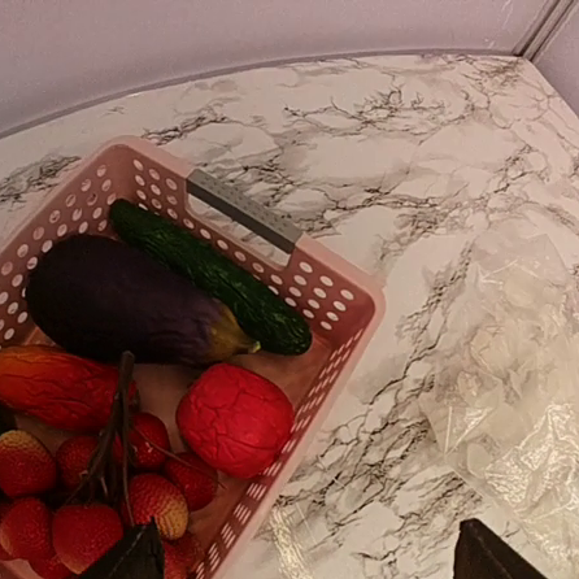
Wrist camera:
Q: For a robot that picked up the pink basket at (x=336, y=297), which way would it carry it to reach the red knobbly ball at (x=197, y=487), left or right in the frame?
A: Left.
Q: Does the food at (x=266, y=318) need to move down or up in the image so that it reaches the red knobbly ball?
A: Down.
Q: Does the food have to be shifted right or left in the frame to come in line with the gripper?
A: Right.
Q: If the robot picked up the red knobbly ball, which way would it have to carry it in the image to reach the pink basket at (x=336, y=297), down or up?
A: Up.
